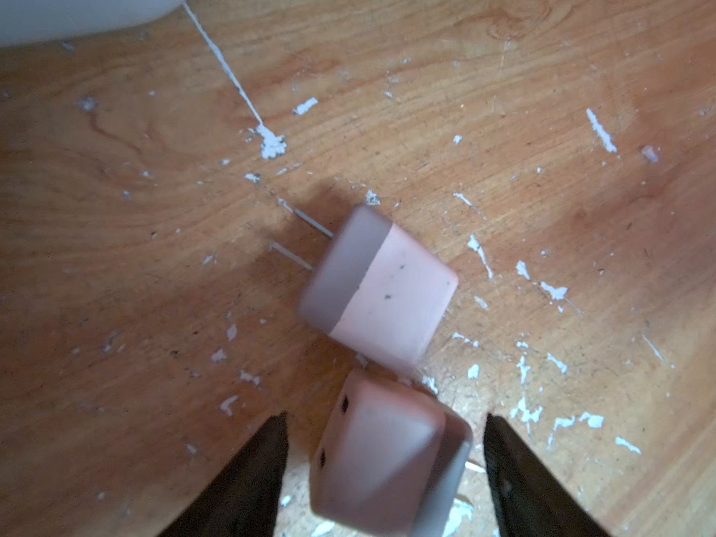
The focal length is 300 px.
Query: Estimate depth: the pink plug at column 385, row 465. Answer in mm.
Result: 95mm, roughly.
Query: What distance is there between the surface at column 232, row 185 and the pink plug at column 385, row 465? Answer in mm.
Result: My estimate is 104mm.
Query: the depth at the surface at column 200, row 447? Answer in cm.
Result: Depth: 11.0cm.
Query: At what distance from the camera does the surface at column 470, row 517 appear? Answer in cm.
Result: About 12.9cm from the camera.
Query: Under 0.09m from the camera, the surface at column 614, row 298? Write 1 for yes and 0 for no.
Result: 0
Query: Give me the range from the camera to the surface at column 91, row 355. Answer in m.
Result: 0.104m, roughly.
